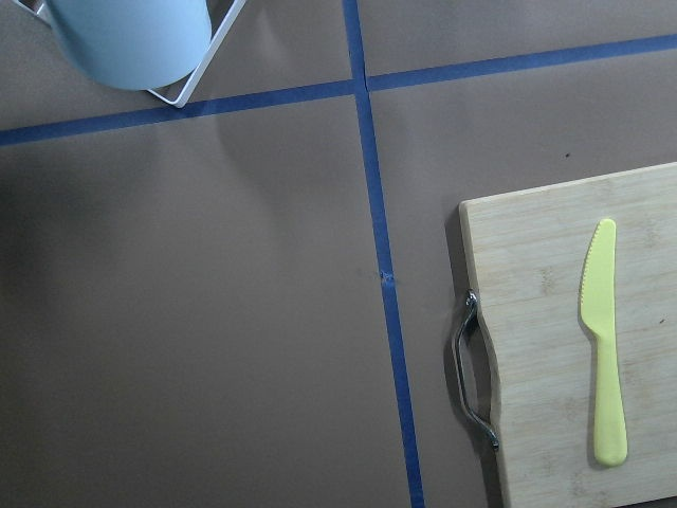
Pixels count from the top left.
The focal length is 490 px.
What's the as-the-crow-flies distance from the yellow knife at (601, 338) to the point at (607, 364)?
[A] 41 millimetres [B] 19 millimetres

B

Looking at this photo, what's the depth of the yellow knife at (601, 338)?
[A] 636 millimetres [B] 340 millimetres [C] 182 millimetres

B

At what distance from the camera does the point at (397, 231) appear?
[A] 752 millimetres [B] 510 millimetres [C] 346 millimetres

C

Estimate depth: the point at (564, 156).
[A] 345 millimetres [B] 67 millimetres [C] 200 millimetres [D] 116 millimetres

A

Depth of the point at (607, 364) from the viewer?
[A] 342 millimetres [B] 614 millimetres

A

